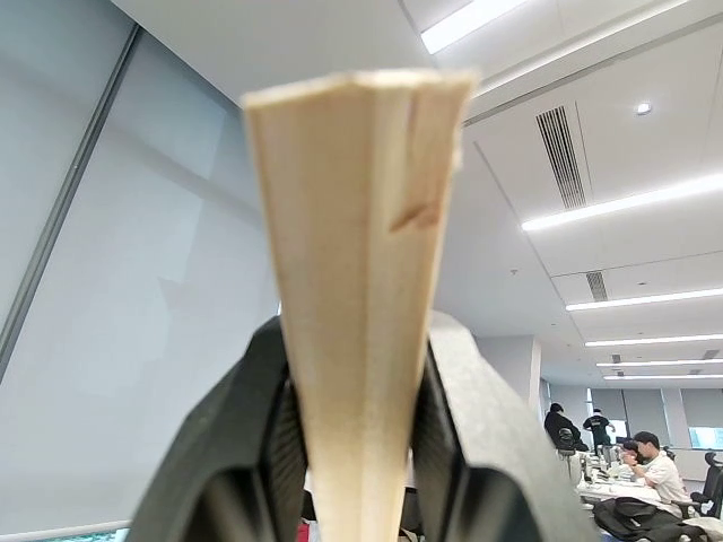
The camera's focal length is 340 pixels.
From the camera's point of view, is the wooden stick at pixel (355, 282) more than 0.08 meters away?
no
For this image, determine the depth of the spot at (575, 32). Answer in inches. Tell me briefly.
The camera is separated from the spot at (575, 32) by 53.7 inches.
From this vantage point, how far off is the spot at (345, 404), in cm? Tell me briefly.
The spot at (345, 404) is at a depth of 6.7 centimeters.
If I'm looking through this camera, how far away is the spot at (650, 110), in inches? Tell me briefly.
The spot at (650, 110) is at a depth of 65.6 inches.
